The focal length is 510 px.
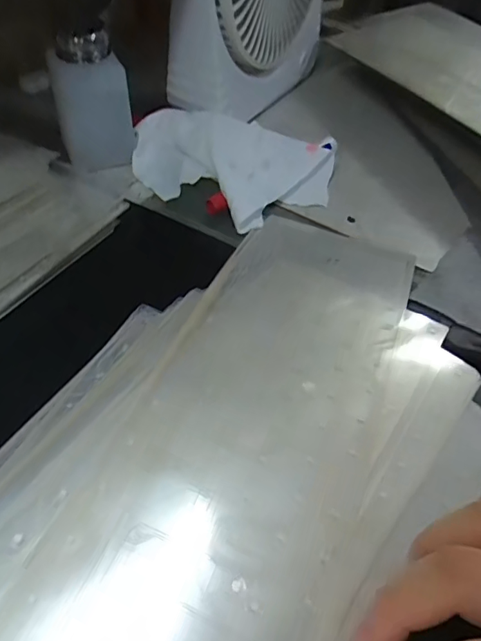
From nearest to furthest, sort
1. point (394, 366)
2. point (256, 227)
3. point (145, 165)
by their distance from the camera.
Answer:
1. point (394, 366)
2. point (256, 227)
3. point (145, 165)

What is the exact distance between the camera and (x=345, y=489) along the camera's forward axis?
0.223m

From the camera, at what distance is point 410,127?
47.0 cm

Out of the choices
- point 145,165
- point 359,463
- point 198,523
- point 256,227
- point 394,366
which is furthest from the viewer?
point 145,165

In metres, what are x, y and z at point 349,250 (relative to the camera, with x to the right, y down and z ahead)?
(0.077, -0.049, 0.357)

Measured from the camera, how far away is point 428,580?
16.9 cm

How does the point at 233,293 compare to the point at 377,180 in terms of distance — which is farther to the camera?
the point at 377,180

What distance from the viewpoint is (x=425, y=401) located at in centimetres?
26.0

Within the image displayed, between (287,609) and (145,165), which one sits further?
(145,165)

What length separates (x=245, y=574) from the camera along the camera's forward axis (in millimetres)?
196

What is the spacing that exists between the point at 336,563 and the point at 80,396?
0.501ft

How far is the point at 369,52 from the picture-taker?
1.590ft

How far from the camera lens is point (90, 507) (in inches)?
8.06

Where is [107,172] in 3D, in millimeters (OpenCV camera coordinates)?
(-109, -121, 414)

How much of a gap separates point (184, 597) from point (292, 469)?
0.226 feet

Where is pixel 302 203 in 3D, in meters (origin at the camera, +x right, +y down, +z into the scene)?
(0.050, -0.093, 0.404)

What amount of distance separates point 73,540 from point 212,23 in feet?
1.224

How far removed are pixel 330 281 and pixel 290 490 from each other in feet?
0.464

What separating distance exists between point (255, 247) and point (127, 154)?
0.521ft

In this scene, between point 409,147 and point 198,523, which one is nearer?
point 198,523

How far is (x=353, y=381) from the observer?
255mm

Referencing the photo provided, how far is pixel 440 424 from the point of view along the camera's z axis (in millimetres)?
255

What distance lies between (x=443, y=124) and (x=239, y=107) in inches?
6.84
